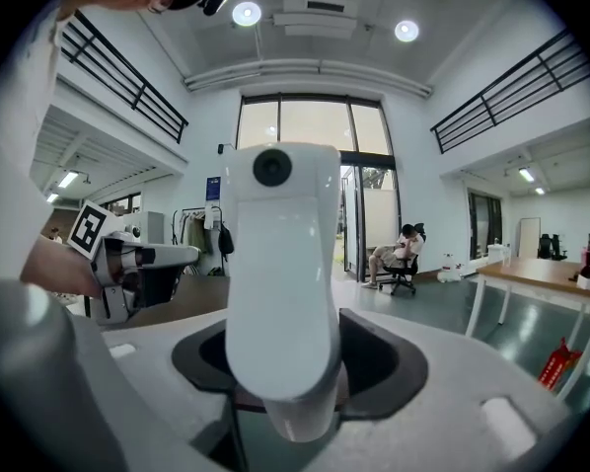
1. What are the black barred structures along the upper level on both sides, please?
Metal railings.
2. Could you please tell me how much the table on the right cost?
I'm sorry, but the photo doesn't show the table's price.
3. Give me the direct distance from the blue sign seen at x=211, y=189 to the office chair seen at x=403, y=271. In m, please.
From the blue sign seen at x=211, y=189 to the office chair seen at x=403, y=271 it is 3.68 m.
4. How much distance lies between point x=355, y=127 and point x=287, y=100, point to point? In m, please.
Point x=355, y=127 and point x=287, y=100 sit about 1.71 m from each other.
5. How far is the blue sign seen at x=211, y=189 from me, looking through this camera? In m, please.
Measured from the camera, the blue sign seen at x=211, y=189 is 2.50 m away.
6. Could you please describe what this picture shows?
A fisheye view shows a white robotic device with a dark round lens in the foreground, inside a bright, high-ceilinged room with tall windows, upper railings, a wooden-topped table and a person seated in the background.
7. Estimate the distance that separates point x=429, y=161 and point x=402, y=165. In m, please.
In the real scene, point x=429, y=161 and point x=402, y=165 are separated by 0.83 m, point to point.
